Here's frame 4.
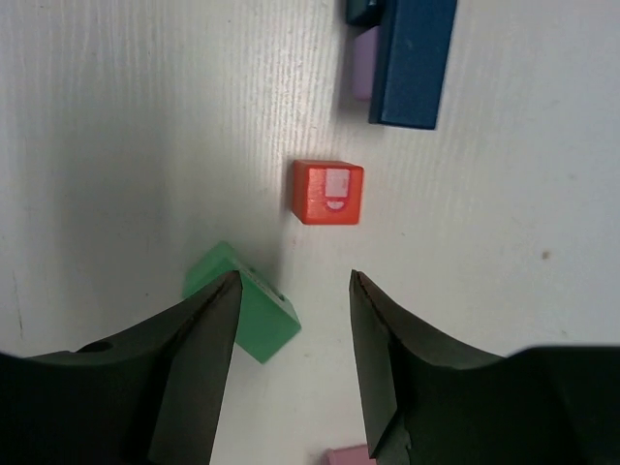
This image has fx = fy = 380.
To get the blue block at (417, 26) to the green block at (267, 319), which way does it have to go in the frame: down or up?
down
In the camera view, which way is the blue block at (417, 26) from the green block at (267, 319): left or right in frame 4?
right
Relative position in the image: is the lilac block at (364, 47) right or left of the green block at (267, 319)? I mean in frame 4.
right
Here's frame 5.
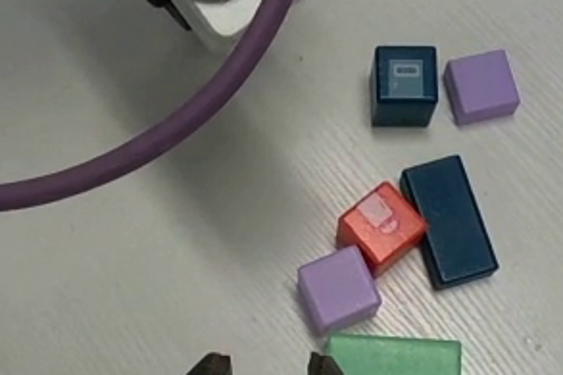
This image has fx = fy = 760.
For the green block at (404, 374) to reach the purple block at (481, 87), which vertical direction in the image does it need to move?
up
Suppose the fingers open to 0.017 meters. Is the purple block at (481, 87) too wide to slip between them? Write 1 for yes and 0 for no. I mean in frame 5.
1
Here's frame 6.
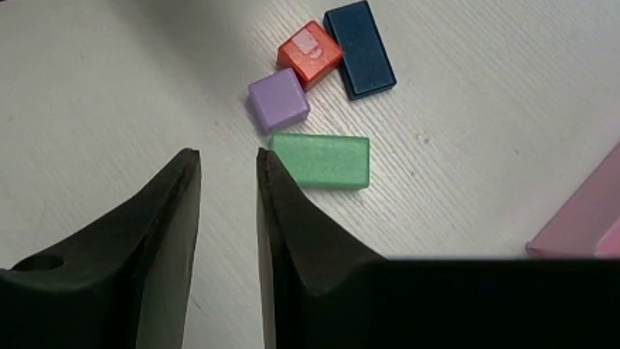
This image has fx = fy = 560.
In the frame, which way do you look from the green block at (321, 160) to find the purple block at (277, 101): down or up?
up
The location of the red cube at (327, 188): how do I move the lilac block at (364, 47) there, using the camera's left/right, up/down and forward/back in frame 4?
left 0.018 meters; down 0.067 meters; forward 0.002 meters
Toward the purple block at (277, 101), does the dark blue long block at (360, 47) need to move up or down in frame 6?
down
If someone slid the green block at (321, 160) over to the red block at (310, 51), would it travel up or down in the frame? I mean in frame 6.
up
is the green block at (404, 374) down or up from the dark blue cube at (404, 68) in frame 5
down
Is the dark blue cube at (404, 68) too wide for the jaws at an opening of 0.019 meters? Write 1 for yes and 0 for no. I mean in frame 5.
1
